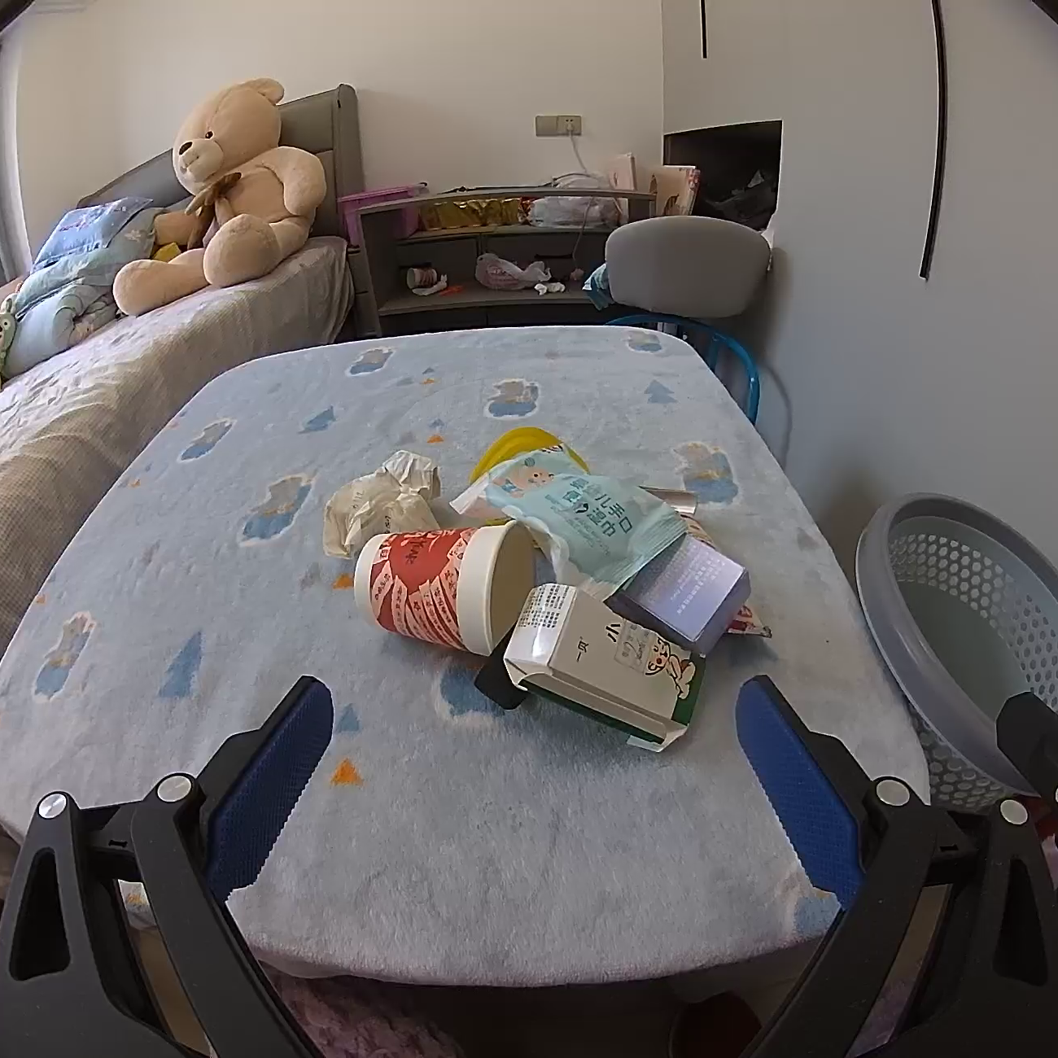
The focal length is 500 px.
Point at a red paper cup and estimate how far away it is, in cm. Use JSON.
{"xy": [443, 587], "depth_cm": 22.6}
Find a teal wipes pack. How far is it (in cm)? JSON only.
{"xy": [581, 513], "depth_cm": 23.3}
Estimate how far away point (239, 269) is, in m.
0.92
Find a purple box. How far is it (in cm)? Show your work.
Pixel: (687, 591)
Edge pixels: (656, 632), (712, 547)
Size in the image = √((712 − 656)² + (632 − 547)²) = 102 px
Actual size ≈ 4.9 cm
Depth = focal length × actual size / size in the image = 500 × 4.9 / 102 = 24.0 cm
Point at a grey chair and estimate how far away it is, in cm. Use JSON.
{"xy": [687, 261], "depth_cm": 83.7}
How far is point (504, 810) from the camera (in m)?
0.20
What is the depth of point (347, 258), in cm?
136.4
